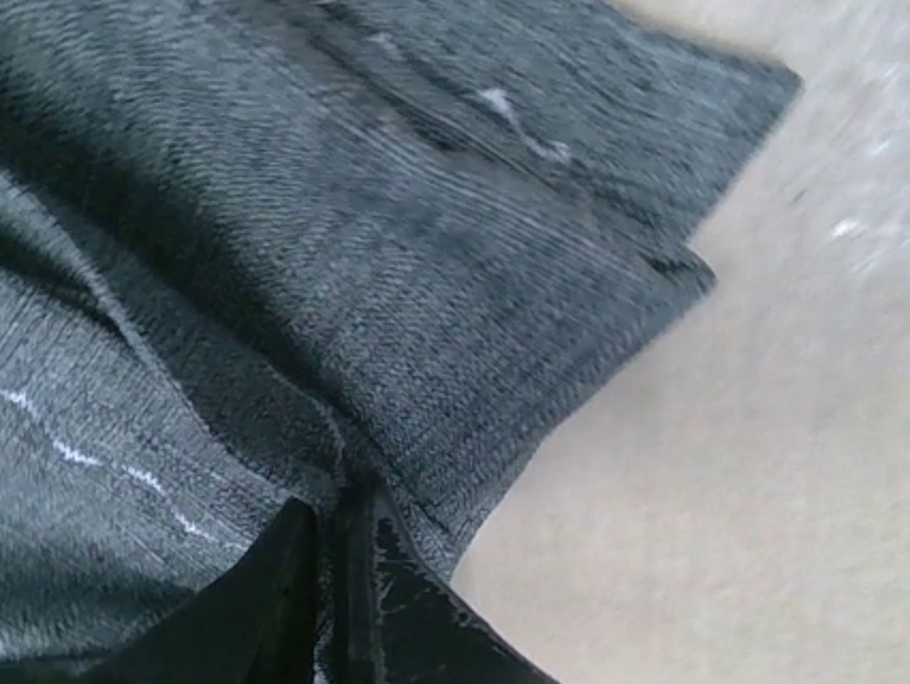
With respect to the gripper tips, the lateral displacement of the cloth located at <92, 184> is 35 millimetres left.
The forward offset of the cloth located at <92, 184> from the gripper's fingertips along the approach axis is 25 millimetres.
